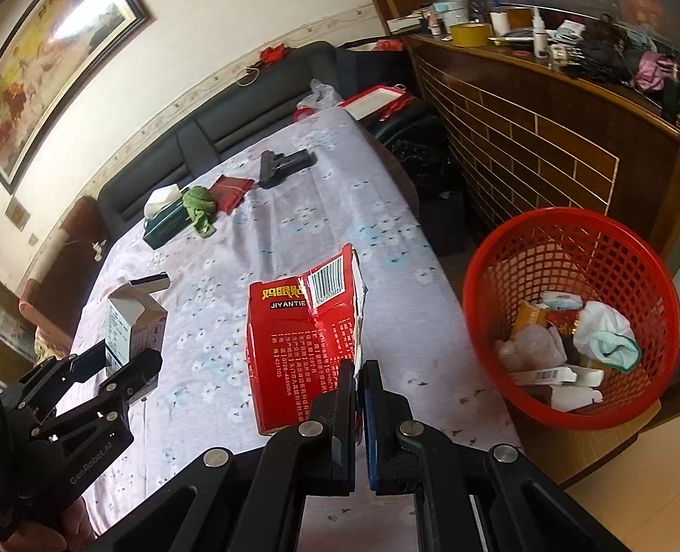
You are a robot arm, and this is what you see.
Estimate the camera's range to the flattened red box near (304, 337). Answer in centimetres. 13.5
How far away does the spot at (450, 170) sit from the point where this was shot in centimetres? 99.1
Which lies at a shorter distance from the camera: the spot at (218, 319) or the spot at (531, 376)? spot at (531, 376)
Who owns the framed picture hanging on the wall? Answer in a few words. Can't tell from the photo.
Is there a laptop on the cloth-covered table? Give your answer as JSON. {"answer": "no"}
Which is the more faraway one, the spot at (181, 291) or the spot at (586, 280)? spot at (181, 291)
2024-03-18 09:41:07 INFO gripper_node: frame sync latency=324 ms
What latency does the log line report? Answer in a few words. 324 ms
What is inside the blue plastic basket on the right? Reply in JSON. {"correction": "The basket on the right is red, not blue", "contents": "a white and pale green cloth, a clear plastic bag and several small packages"}
